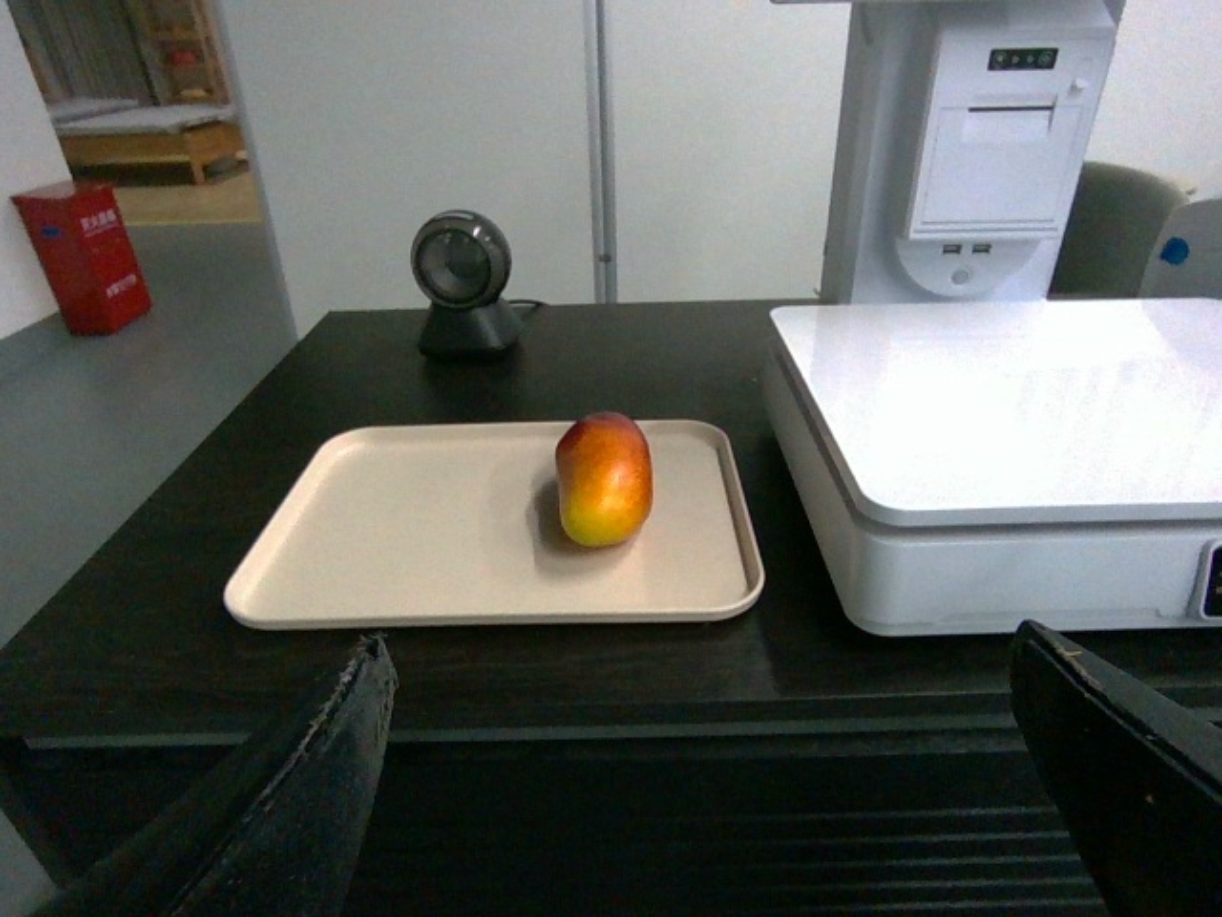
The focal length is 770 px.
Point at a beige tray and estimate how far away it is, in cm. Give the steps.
Location: (422, 545)
Endpoints: (268, 524), (749, 516)
Apparent span = √((749 − 268)² + (524 − 516)²) = 481 px
Physical span ≈ 30.4 cm
Depth = focal length × physical span ÷ apparent span = 770 × 30.4 ÷ 481 = 48.7 cm
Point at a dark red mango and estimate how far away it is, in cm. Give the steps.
Location: (606, 480)
Endpoints: (558, 481), (653, 481)
Apparent span = 653 − 558 = 95 px
Physical span ≈ 5.8 cm
Depth = focal length × physical span ÷ apparent span = 770 × 5.8 ÷ 95 = 47.0 cm
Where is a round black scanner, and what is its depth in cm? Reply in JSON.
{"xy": [463, 285], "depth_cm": 72.0}
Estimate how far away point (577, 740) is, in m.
0.38
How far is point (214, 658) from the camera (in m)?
0.40
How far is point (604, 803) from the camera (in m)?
0.39
